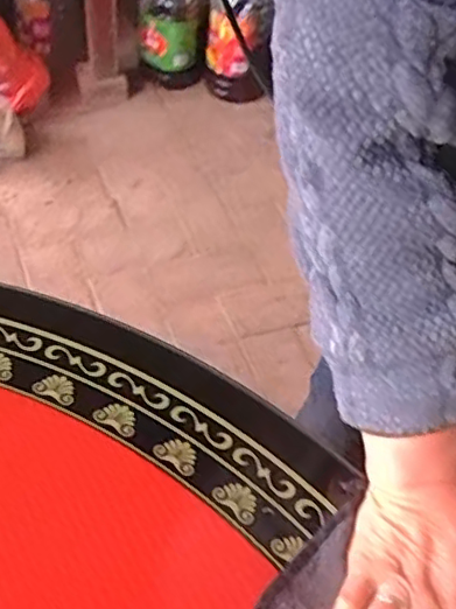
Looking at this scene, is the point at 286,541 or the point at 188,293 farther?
the point at 188,293

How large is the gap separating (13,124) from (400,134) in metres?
1.41

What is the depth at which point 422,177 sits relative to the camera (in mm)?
319

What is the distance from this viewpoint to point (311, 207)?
1.111ft

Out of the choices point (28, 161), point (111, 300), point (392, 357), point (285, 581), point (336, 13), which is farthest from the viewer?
point (28, 161)

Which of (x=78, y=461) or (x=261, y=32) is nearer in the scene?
(x=78, y=461)

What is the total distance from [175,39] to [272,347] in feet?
2.92

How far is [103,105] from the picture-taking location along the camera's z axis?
178.9cm

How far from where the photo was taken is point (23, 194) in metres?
1.54

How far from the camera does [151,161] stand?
5.412 ft

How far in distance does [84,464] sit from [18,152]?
1.27 m

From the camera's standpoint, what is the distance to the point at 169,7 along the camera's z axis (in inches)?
68.56

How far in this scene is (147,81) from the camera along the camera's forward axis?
5.994 ft

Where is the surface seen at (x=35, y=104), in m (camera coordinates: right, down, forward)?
(-0.465, -0.477, 1.681)

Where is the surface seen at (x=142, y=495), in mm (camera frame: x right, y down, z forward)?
(-58, 129, 451)

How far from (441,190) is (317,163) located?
0.06 m

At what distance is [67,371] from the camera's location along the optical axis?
51.1cm

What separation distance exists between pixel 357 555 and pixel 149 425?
16.8cm

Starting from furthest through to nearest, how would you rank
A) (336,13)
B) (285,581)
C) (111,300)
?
1. (111,300)
2. (285,581)
3. (336,13)

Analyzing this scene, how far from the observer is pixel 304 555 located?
16.69 inches

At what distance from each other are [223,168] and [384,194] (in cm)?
139.8

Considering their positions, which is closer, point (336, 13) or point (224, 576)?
point (336, 13)

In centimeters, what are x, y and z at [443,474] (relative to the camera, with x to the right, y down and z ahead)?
(12.9, 10.2, 41.3)
